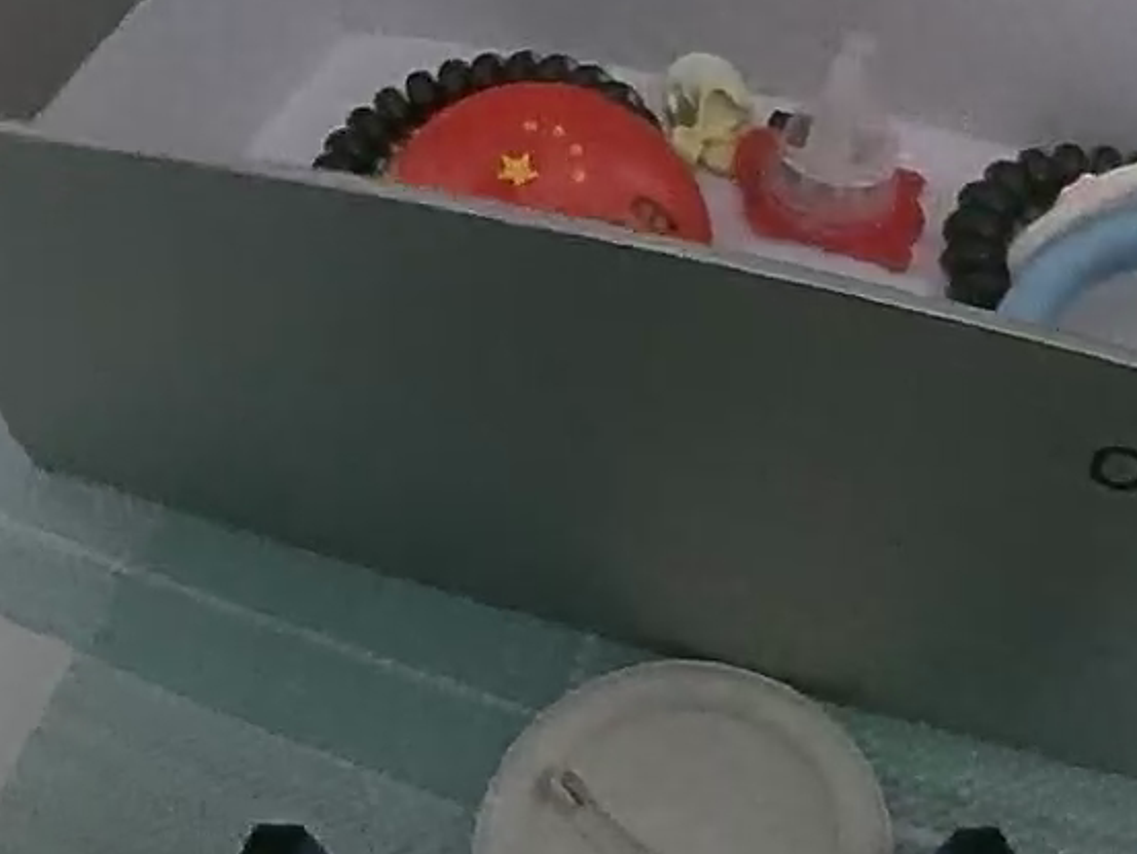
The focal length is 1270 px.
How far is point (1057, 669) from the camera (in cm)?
11.5
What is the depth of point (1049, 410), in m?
0.086
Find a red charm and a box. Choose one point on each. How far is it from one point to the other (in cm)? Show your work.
Red charm: pixel (572, 151), depth: about 15.9 cm
Box: pixel (1096, 550), depth: about 9.8 cm
Gap across the image: about 6.8 cm
Depth gap = 15.9 - 9.8 = 6.1 cm
Straight-line distance = sqrt(gap across the image^2 + depth gap^2) = sqrt(6.8^2 + 6.1^2) = 9.1 cm
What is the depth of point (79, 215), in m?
0.105
